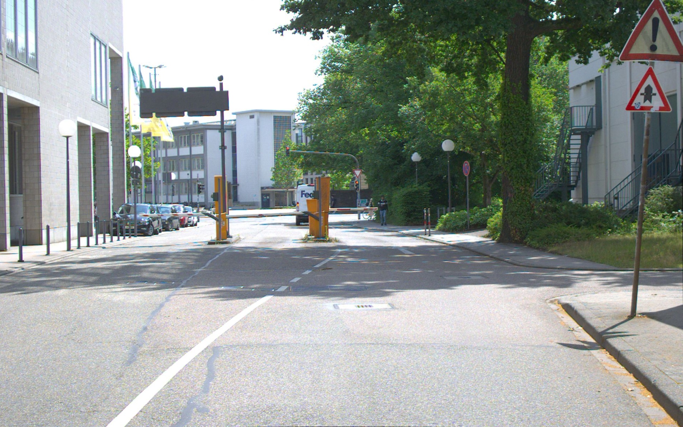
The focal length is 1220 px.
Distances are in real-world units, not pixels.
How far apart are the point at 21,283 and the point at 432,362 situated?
46.1 feet

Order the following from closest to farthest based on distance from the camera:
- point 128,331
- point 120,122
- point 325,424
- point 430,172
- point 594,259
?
1. point 325,424
2. point 128,331
3. point 594,259
4. point 120,122
5. point 430,172

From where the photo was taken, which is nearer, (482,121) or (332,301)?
(332,301)

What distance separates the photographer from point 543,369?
35.1ft

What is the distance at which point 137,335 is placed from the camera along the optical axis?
1331 cm

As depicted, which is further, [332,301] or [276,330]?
[332,301]

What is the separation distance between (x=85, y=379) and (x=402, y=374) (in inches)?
105

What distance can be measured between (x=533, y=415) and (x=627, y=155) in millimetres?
43961

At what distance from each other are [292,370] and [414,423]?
2.56m

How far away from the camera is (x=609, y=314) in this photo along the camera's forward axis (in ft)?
47.6

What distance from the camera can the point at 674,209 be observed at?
33.8 meters

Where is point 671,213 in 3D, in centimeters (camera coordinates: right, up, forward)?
(913, -12, 3350)

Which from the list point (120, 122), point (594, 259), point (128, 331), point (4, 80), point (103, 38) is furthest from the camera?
point (120, 122)

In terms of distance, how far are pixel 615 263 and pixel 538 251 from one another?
200 inches

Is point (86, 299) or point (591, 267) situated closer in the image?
point (86, 299)

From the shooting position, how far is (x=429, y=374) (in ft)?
33.9

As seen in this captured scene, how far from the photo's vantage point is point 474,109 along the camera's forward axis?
5090 centimetres

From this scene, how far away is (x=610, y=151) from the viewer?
5313 cm

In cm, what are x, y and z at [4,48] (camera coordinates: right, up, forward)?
(-982, 467, 3576)

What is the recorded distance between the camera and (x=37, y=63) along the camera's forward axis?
40414mm

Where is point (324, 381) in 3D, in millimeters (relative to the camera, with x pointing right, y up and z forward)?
(-116, -1407, 10005)

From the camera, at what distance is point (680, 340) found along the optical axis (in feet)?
38.7

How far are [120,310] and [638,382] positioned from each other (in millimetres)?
8710
